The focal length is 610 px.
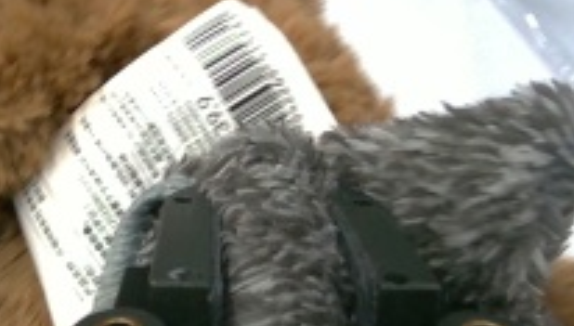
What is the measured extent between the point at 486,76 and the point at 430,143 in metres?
0.20

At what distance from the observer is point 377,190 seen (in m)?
0.11

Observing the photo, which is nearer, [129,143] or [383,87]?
[129,143]

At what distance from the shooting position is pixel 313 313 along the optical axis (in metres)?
0.08

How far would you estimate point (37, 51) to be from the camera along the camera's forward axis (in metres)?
0.15

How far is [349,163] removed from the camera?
0.372ft

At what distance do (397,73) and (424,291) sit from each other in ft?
0.74

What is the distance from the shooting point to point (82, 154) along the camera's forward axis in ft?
0.47

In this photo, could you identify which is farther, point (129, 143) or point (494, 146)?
point (129, 143)

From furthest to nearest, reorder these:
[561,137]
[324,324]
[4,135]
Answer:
[4,135]
[561,137]
[324,324]

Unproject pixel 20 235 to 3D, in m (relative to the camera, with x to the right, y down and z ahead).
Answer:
(-0.065, 0.018, 0.140)

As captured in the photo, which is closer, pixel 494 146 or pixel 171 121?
pixel 494 146

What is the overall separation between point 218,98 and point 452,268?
0.225ft

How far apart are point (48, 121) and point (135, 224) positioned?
0.06 metres

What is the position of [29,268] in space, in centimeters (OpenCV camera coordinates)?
(-5.9, 2.4, 13.1)

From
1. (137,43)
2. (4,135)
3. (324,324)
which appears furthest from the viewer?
(137,43)

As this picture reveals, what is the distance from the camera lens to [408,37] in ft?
1.00

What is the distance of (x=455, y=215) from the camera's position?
0.325 feet

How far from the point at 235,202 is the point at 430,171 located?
3.3 centimetres

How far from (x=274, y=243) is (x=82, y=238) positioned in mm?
57

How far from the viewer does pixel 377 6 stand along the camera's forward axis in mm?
317

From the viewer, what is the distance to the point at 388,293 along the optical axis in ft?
0.25

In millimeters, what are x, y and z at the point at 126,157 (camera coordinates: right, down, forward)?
(-37, -1, 138)
